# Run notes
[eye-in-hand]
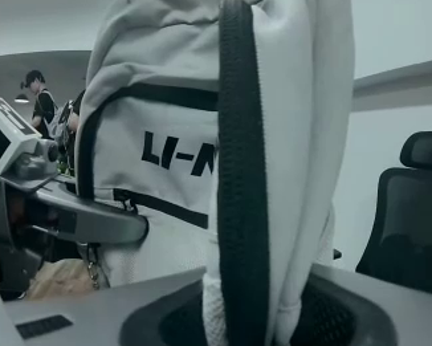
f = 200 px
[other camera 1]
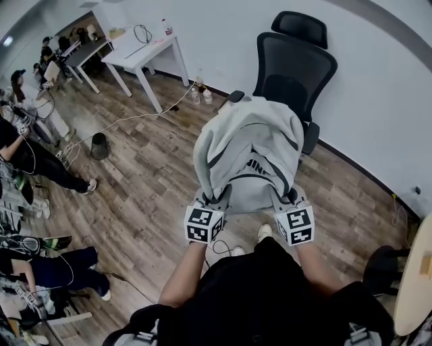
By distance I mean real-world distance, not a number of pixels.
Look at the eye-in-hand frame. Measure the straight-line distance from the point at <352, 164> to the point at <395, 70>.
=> Close to 60 cm.
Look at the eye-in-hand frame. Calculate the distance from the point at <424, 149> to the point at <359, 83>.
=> About 53 cm.
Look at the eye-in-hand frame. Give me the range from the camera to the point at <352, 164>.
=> It's roughly 102 cm from the lens.
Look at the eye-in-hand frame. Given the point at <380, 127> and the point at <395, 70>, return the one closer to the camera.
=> the point at <395, 70>
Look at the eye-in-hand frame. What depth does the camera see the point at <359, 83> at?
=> I'd say 84 cm.
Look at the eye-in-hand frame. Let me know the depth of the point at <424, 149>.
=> Looks like 52 cm.
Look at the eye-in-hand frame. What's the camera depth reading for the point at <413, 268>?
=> Roughly 49 cm from the viewpoint.
